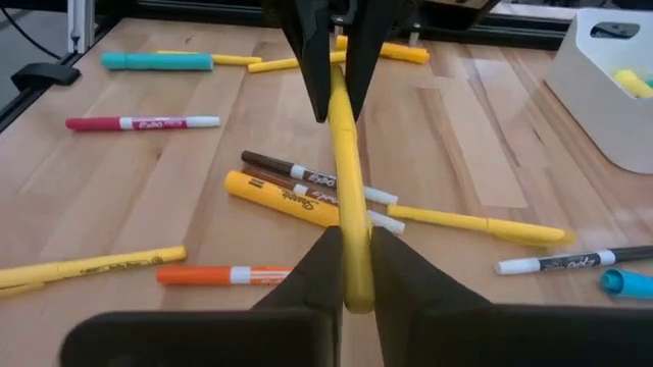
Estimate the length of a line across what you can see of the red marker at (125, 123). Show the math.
Actual size: about 13.5 cm
Edge pixels: (65, 124), (218, 122)
Apparent size = sqrt((218 - 65)^2 + (124 - 122)^2) = 153 px
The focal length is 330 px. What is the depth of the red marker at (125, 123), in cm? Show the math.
Distance from the camera = focal length * actual size / apparent size = 330 * 13.5 / 153 = 29.1 cm
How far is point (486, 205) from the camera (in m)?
0.276
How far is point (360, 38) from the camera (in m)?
0.160
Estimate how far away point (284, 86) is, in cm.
37.4
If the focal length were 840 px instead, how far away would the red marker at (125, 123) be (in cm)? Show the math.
Distance from the camera = focal length * actual size / apparent size = 840 * 13.5 / 153 = 74.1 cm
